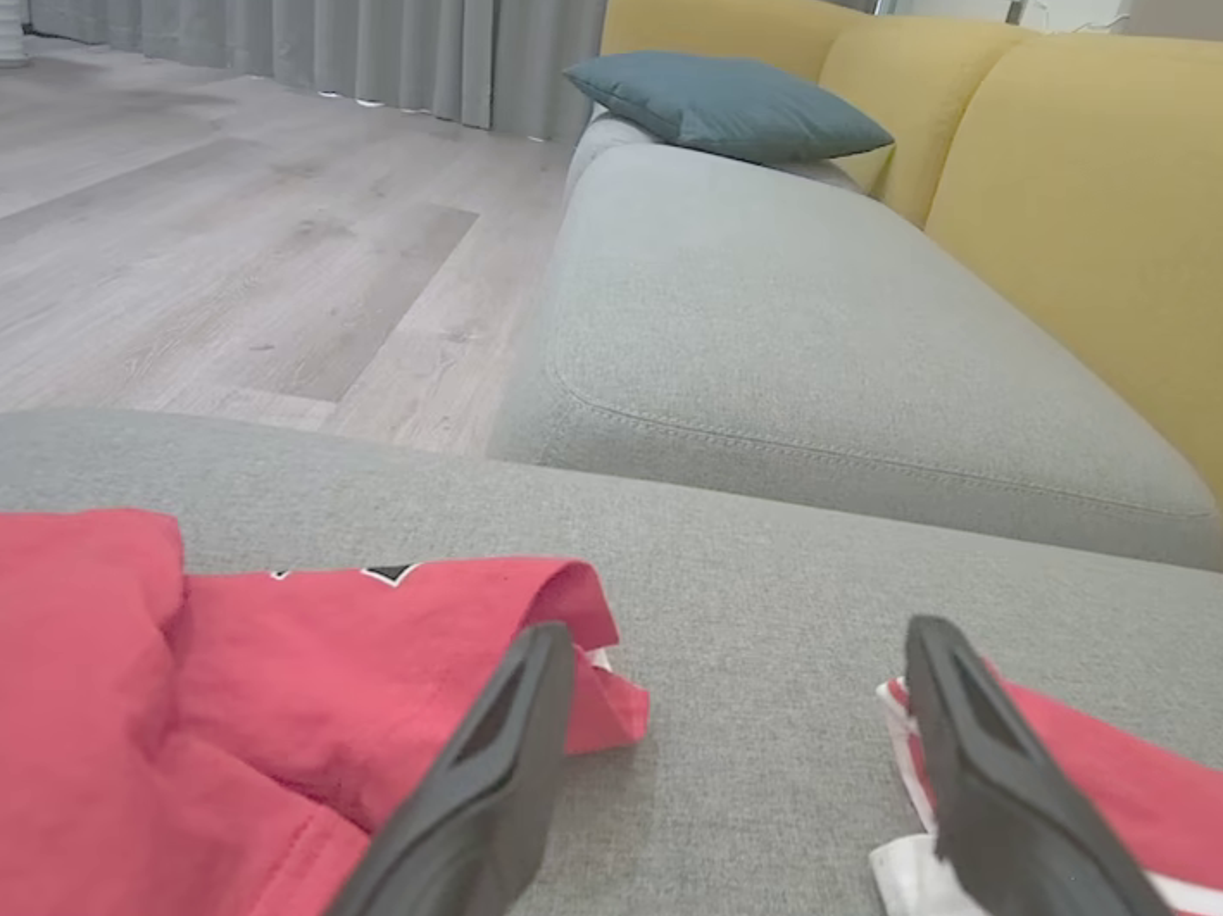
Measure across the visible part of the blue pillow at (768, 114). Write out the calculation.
True span ≈ 65.2 cm
Endpoints: (568, 70), (890, 141)
Apparent span = √((890 − 568)² + (141 − 70)²) = 330 px
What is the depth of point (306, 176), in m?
2.082
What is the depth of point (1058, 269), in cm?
104.5
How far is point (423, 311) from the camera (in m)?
1.505
